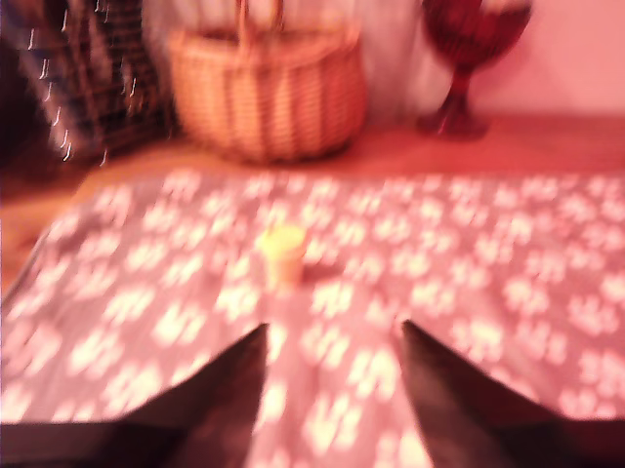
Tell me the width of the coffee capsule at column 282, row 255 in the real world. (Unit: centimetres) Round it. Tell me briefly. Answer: 3 cm
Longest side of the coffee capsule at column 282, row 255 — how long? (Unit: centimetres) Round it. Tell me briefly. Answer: Somewhere around 5 cm.
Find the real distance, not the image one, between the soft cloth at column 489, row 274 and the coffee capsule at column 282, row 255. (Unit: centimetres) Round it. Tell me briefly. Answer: They're about 17 cm apart.
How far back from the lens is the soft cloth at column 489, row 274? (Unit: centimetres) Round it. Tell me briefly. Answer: Somewhere near 35 cm.
